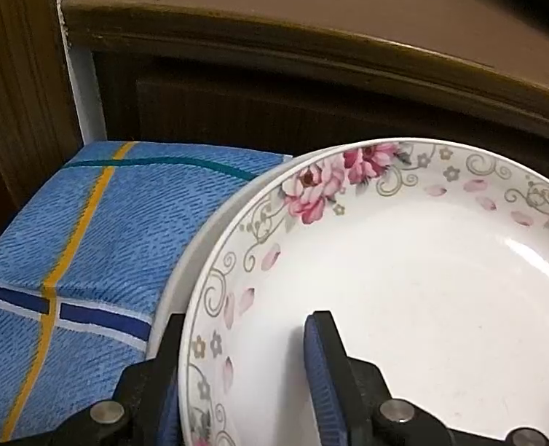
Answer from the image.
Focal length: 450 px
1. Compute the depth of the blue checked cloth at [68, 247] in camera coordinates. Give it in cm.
15.1 cm
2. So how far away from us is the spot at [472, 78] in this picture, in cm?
18.3 cm
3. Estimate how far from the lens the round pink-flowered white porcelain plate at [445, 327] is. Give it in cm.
13.9 cm
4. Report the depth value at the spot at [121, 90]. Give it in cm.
22.6 cm
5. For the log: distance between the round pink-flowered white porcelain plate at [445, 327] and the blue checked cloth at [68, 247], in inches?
5.3 in
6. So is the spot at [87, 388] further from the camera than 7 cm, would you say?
yes
